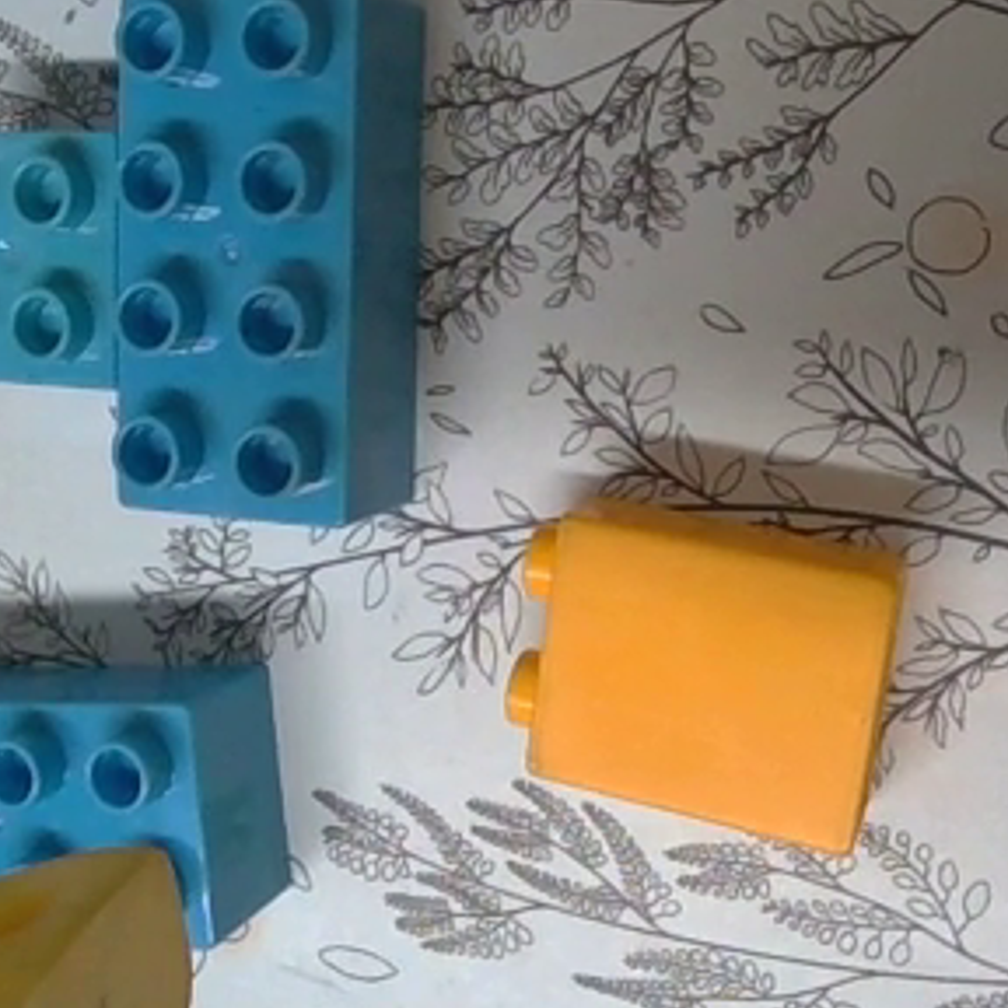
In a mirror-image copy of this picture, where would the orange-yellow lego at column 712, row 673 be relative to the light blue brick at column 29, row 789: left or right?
left
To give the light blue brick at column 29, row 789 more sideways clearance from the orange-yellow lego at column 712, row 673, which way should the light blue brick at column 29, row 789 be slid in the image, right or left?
left
